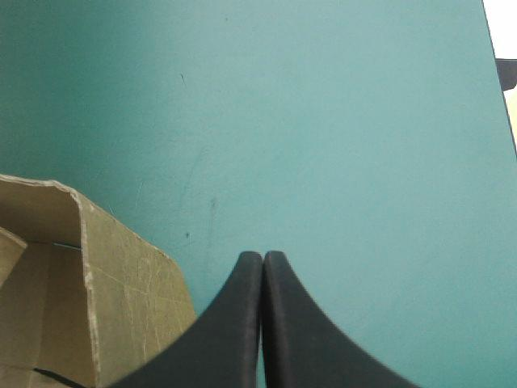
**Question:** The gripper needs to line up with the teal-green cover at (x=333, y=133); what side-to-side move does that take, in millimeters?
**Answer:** Approximately 76 millimeters right.

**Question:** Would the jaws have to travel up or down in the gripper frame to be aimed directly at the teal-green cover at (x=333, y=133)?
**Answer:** It's down.

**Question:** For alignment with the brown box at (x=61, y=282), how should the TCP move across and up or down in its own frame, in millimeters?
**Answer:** The gripper should go 164 millimeters left and 128 millimeters down.

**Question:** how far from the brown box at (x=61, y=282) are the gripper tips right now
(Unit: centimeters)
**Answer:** I'd put it at 27.3 centimeters.

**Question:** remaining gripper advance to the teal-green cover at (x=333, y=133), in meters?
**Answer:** 0.297 meters along the approach axis.

